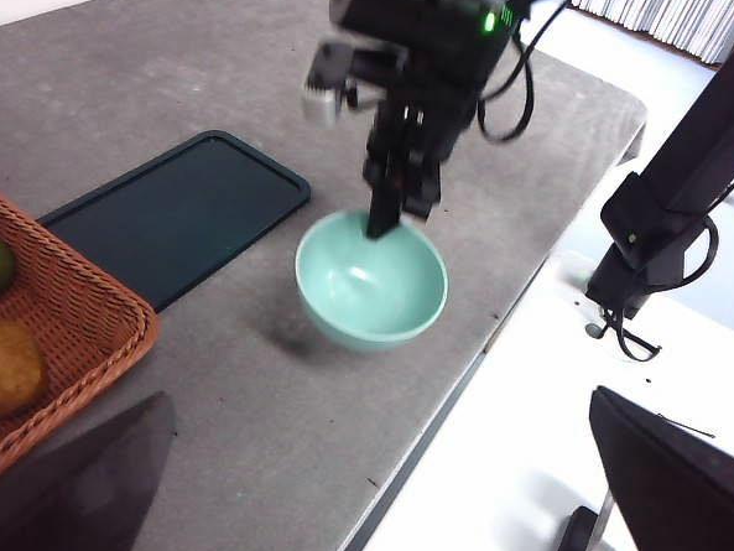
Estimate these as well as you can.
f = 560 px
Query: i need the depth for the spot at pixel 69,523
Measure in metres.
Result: roughly 0.090 m
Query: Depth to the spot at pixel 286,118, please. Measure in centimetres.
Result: roughly 75.4 cm
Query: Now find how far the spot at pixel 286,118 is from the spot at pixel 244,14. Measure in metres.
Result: roughly 0.291 m
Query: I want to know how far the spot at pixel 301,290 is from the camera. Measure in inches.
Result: roughly 17.6 in
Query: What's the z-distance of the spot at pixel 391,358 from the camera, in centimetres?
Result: roughly 52.4 cm
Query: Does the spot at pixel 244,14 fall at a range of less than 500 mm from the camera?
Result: no
